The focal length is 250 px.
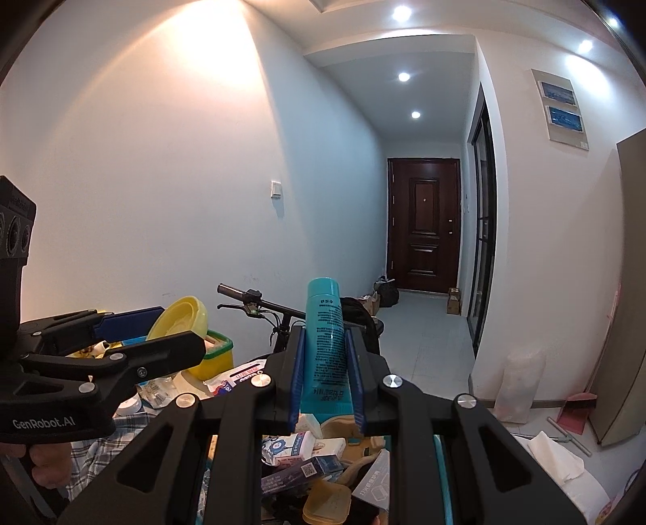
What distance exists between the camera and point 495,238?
1.78m

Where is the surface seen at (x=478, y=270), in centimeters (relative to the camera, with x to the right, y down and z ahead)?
(171.5, 0.5, 234.2)

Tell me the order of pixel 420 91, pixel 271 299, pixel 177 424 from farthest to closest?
pixel 420 91
pixel 271 299
pixel 177 424

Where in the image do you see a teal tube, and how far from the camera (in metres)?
(325,343), 0.112 metres

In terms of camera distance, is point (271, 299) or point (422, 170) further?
point (422, 170)

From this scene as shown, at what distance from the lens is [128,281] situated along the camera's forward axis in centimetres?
65.0

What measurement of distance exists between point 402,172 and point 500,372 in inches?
130.94

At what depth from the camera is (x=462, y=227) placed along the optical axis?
3.29 metres

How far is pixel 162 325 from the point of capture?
0.14 meters

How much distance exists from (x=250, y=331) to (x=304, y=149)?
3.936 feet

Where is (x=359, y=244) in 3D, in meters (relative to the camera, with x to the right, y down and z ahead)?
(0.403, -0.277, 2.696)

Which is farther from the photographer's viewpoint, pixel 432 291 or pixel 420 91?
pixel 432 291

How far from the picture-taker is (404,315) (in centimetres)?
294.1

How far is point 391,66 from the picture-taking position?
1482mm

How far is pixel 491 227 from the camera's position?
1.85m

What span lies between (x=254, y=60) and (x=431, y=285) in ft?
12.23

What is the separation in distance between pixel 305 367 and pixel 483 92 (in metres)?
2.15

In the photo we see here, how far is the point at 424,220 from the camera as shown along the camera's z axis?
141.58 inches
